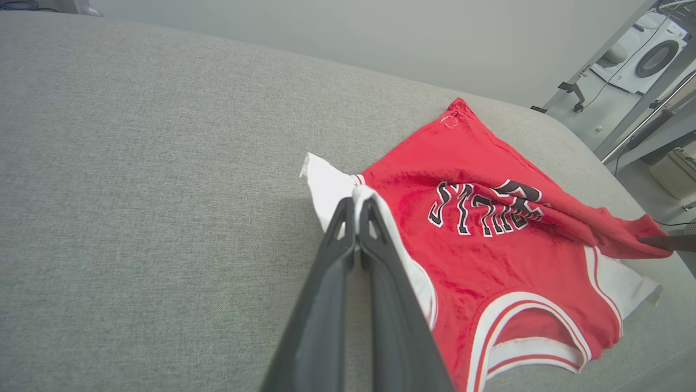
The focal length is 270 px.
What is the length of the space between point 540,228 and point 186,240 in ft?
1.186

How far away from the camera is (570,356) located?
9.15 inches

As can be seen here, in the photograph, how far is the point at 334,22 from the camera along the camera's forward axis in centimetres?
57.3

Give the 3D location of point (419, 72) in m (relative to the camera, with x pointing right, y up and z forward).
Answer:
(0.188, 0.296, 0.682)

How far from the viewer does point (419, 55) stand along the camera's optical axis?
0.645 m

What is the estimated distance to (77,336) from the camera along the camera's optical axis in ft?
0.466

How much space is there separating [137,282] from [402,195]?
221mm

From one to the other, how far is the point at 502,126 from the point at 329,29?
0.415 metres

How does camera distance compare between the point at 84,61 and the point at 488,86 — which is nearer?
the point at 84,61

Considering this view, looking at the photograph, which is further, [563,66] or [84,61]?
[563,66]

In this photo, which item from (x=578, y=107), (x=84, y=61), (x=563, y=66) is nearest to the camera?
(x=84, y=61)

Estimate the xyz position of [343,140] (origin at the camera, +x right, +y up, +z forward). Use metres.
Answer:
(-0.004, 0.052, 0.294)

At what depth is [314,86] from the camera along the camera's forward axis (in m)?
0.346

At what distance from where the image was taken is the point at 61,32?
11.14 inches

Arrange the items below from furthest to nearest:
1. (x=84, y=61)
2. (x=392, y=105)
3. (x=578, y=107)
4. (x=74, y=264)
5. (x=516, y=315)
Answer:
1. (x=578, y=107)
2. (x=392, y=105)
3. (x=84, y=61)
4. (x=516, y=315)
5. (x=74, y=264)

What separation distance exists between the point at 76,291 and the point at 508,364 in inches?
12.46

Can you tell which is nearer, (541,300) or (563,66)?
(541,300)

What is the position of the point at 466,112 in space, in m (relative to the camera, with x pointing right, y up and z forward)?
(0.185, 0.116, 0.409)

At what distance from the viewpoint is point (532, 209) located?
0.290 meters

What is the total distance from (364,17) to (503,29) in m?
0.331

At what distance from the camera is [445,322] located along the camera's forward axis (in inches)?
8.06

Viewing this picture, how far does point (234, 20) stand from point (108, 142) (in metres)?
0.474

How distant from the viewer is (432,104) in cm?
42.1
